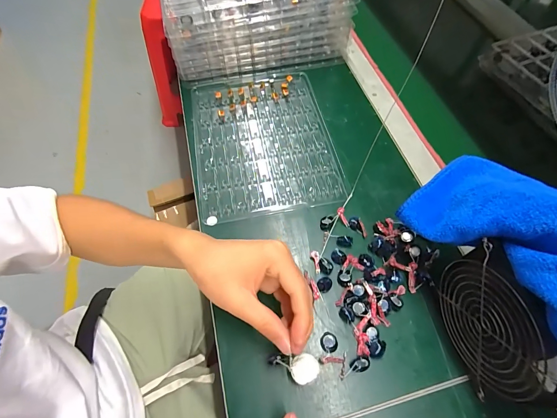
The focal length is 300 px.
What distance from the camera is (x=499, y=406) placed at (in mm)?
277

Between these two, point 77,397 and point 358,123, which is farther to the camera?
point 358,123

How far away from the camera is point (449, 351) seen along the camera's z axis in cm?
30.5

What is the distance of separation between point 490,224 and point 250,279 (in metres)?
0.20

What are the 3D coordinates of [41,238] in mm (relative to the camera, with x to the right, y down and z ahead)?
(-247, 31, 314)

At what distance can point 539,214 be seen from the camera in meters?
0.20

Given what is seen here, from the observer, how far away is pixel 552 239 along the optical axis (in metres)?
0.19

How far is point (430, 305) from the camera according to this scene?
328mm

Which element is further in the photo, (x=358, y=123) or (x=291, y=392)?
(x=358, y=123)

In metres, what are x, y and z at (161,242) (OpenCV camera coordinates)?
(-0.118, 0.033, 0.300)

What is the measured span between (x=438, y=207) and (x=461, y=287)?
3.14 inches

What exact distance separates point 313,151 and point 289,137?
0.04 metres

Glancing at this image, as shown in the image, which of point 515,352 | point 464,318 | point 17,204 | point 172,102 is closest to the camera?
point 515,352

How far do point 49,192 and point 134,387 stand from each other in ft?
0.97

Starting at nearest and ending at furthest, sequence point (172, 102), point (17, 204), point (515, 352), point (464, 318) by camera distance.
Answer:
point (515, 352)
point (464, 318)
point (17, 204)
point (172, 102)

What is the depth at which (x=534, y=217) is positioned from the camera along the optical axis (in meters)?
0.20

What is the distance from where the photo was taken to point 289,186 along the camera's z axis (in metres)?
0.40

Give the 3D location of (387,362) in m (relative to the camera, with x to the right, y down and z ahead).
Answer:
(0.109, 0.155, 0.298)

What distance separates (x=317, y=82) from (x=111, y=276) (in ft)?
1.83

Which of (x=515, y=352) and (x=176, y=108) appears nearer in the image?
(x=515, y=352)

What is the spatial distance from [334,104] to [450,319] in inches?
13.75

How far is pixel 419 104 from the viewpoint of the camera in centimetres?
66.7

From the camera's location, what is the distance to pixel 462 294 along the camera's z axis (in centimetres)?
27.9
